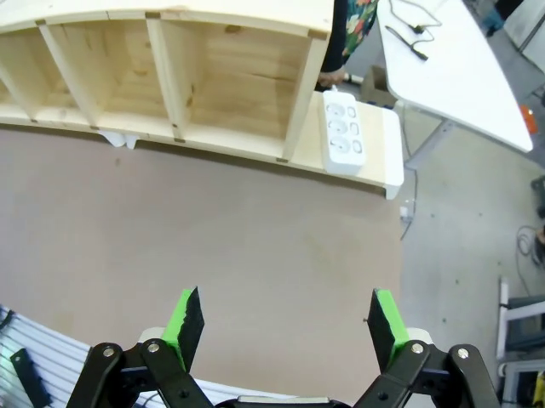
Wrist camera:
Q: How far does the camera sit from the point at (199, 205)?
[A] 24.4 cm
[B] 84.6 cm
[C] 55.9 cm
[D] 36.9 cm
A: C
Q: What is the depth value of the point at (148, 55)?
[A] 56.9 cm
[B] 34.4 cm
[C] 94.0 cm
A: A
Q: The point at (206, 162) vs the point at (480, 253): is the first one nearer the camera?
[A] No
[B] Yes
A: B
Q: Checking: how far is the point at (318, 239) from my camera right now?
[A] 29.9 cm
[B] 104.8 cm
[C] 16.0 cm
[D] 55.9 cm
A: D
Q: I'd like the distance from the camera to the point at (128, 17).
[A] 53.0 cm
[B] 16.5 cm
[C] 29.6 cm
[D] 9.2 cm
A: C
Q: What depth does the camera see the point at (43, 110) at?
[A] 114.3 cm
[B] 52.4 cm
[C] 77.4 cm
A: B
